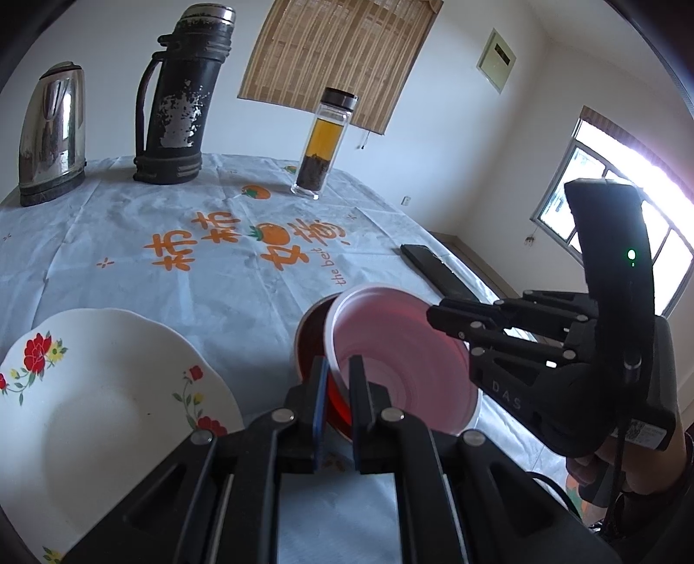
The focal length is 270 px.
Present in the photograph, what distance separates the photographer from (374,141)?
185.2 centimetres

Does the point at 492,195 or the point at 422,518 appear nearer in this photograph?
the point at 422,518

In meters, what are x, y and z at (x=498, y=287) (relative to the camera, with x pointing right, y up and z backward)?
(1.960, 0.116, -2.840)

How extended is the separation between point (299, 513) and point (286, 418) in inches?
3.77

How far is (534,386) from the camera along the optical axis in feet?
0.280

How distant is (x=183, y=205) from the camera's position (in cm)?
31.3

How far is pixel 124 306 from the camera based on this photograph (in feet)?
0.555

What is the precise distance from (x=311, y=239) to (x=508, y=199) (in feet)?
10.856

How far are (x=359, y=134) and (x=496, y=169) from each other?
2.080 metres

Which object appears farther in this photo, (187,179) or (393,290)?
(187,179)

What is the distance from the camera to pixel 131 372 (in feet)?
0.403

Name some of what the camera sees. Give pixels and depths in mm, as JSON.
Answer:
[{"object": "dark red bowl", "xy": [310, 334], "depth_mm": 152}]

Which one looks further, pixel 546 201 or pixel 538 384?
pixel 546 201

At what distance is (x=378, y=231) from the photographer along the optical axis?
1.520 feet

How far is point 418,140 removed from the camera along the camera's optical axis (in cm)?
200.5

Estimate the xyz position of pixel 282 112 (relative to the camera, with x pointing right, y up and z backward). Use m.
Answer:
(-0.372, 1.217, -1.413)

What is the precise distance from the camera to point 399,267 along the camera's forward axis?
385mm

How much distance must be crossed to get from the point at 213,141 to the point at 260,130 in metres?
0.316
